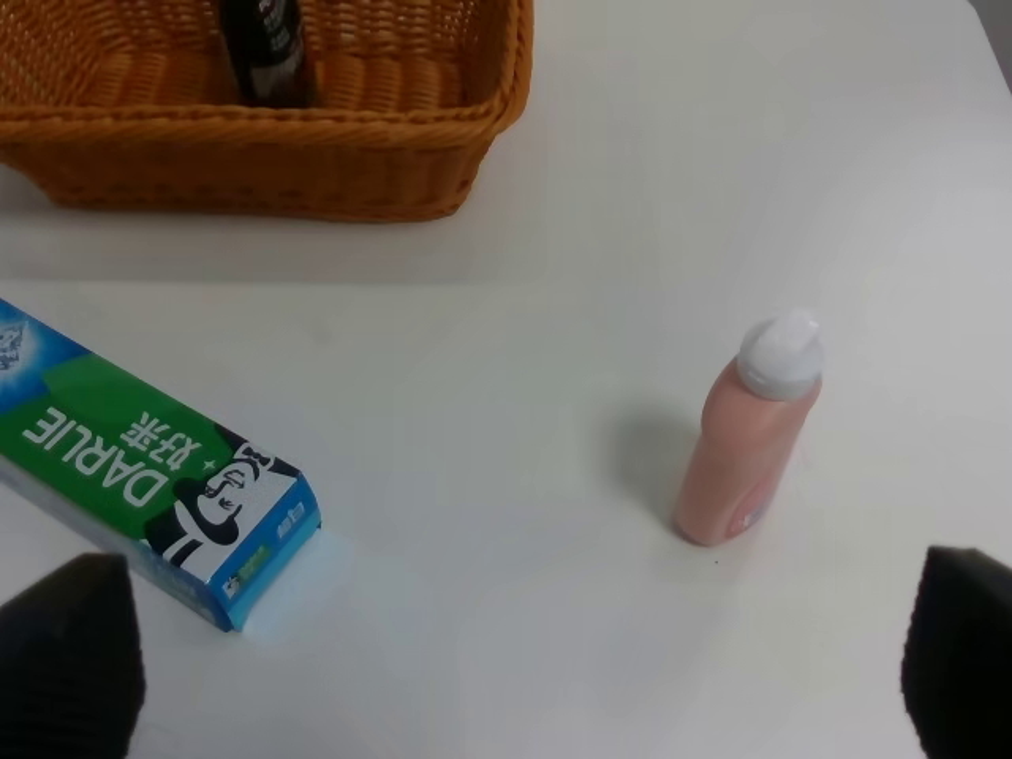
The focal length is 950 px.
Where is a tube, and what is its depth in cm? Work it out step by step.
Position in the image: (263, 40)
Edges: (232, 56), (304, 48)
Size in pixels = √((304 - 232)² + (56 - 48)²) = 72 px
True size ≈ 3.8 cm
Distance from the camera = focal length × true size / size in pixels = 950 × 3.8 / 72 = 50.1 cm
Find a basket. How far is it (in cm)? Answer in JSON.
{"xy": [253, 165], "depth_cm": 45.9}
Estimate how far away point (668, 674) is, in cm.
36.8
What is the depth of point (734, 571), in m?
0.393
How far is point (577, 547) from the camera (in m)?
0.399
